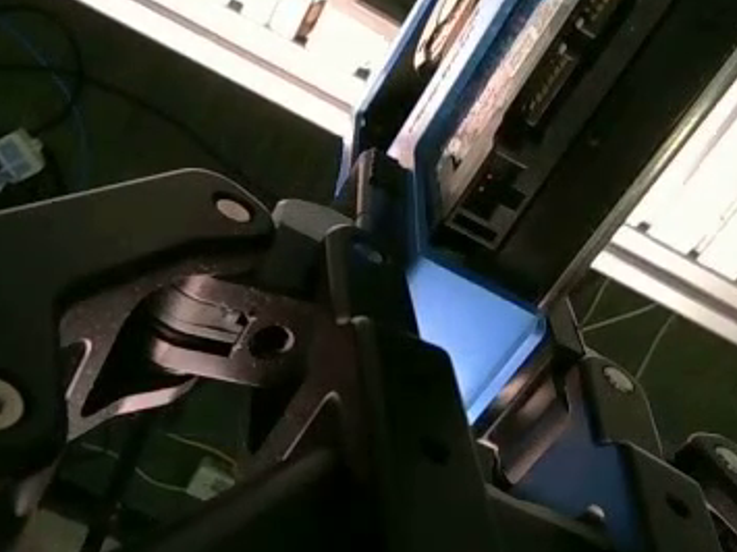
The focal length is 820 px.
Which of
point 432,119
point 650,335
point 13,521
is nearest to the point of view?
point 13,521

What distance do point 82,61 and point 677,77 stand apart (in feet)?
4.420

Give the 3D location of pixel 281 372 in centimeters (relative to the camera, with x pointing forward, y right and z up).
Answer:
(11.4, -1.2, -1.3)

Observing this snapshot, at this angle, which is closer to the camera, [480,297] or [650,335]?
[480,297]

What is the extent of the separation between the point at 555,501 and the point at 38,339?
7.0 centimetres

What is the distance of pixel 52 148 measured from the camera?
1396 mm

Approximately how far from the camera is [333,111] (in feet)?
1.583

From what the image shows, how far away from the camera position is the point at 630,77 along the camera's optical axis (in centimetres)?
11.9

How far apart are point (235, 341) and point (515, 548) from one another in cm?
4.7

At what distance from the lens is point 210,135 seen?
1375 mm

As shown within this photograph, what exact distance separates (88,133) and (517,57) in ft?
4.454

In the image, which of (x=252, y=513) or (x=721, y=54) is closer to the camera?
(x=252, y=513)

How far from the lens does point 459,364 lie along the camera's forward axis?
5.42 inches

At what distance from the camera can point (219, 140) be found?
1.376 meters

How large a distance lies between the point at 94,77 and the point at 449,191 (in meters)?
1.321

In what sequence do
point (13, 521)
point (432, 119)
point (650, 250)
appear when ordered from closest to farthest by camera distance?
point (13, 521)
point (432, 119)
point (650, 250)

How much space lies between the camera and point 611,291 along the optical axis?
1.483 meters

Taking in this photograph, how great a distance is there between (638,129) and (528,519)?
0.062 metres

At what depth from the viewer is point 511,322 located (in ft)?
0.437

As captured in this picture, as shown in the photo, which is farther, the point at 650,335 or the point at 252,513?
the point at 650,335

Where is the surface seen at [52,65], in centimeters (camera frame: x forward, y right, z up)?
(133.3, -50.7, 33.9)

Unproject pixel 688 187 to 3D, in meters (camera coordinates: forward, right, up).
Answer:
(0.496, 0.194, 0.054)

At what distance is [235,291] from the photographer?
108 mm
